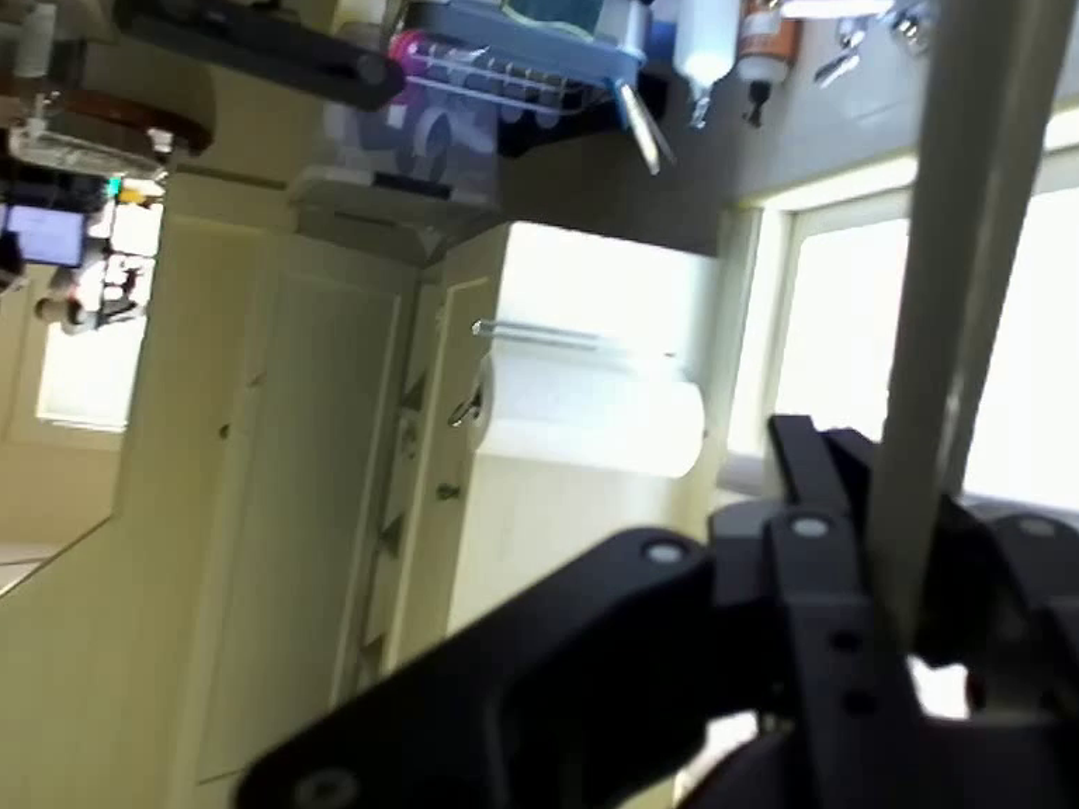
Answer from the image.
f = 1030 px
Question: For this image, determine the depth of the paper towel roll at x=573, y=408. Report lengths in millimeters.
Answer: 1310 millimeters

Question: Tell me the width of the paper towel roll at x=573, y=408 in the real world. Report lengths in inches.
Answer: 5.7 inches

